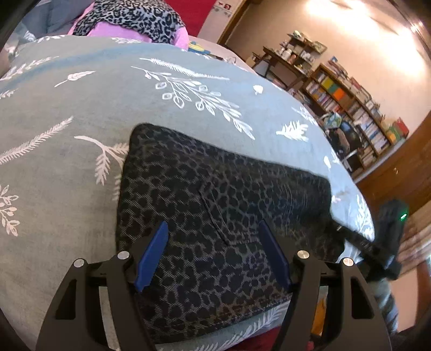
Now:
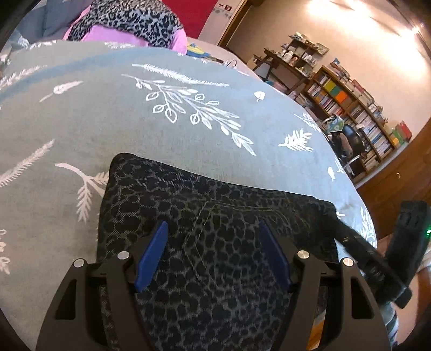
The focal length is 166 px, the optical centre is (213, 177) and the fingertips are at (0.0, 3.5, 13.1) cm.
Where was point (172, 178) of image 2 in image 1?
[187, 144]
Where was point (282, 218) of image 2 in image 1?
[282, 191]
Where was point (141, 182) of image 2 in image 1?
[162, 143]
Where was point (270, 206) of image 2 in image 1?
[270, 177]
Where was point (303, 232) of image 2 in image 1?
[301, 206]
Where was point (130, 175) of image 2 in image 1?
[152, 138]
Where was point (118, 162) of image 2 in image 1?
[141, 129]
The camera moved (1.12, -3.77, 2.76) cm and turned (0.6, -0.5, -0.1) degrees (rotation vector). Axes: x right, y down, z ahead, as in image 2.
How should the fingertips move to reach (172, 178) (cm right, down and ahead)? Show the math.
In image 1: (187, 144)
Lens distortion: small
Without the rotation = (187, 144) rotated by (-0.6, 0.5, 0.1) degrees = (189, 146)
Disparity in y = 146 − 178 = -32 px
Pixels from centre = 146 − 177 = -31 px
Depth = (focal length × move down − pixels from centre × move ahead) ÷ disparity = (166 × (-3.77) − (-31) × 2.76) ÷ (-32) = (-625.82 − (-85.56)) ÷ (-32) = -540.26 ÷ (-32) = 16.9 cm
Right of the camera = (x − centre x) × depth ÷ focal length = (172 − 213) × 16.9 ÷ 166 = -4.2 cm
Down from the camera = (y − centre y) × depth ÷ focal length = (178 − 177) × 16.9 ÷ 166 = 0.1 cm
From the fingertips = (right, down, depth) − fingertips = (-4.2, 0.1, 16.9) − (0.0, 3.5, 13.1) = (-4.2, -3.4, 3.8) cm
Between the fingers? no
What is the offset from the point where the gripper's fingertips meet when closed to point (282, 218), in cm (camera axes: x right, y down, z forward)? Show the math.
In image 1: (282, 191)
Lens distortion: too large to triangulate
Depth ≈ 19.4 cm
Right of the camera ≈ 8.8 cm
Down from the camera ≈ 5.3 cm
From the fingertips = (right, down, depth) − fingertips = (8.8, 5.3, 19.4) − (0.0, 3.5, 13.1) = (8.8, 1.8, 6.3) cm
Between the fingers? no
